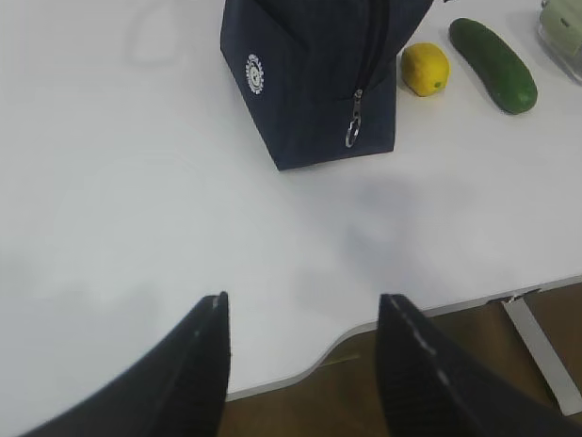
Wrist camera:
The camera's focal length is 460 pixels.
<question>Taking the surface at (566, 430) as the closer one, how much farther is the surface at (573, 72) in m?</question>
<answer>0.448 metres</answer>
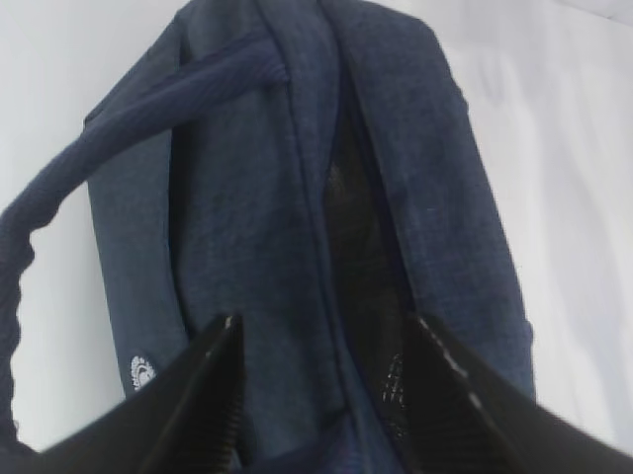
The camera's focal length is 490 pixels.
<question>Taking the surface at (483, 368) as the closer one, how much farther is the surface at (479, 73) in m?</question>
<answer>0.365 metres</answer>
